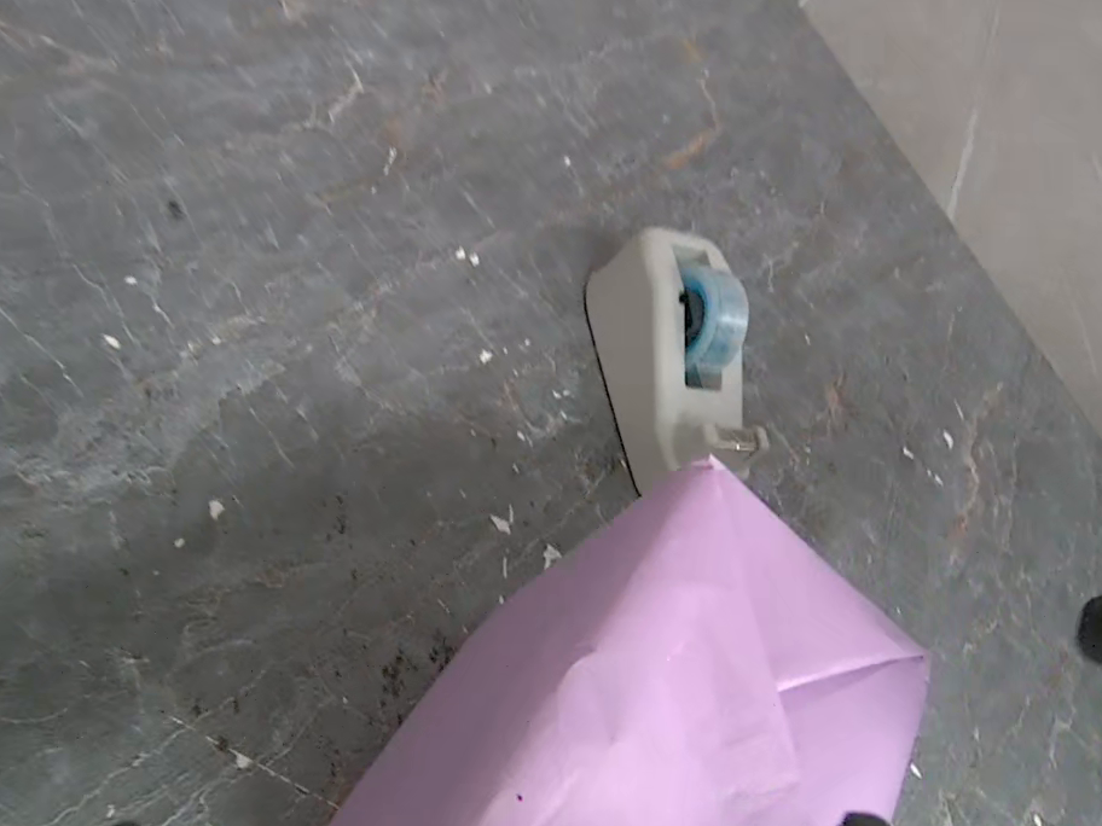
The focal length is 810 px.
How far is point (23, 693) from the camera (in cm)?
23.1
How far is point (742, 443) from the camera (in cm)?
35.7
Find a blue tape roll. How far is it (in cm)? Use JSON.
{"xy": [719, 318], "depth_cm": 35.8}
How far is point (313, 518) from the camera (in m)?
0.294
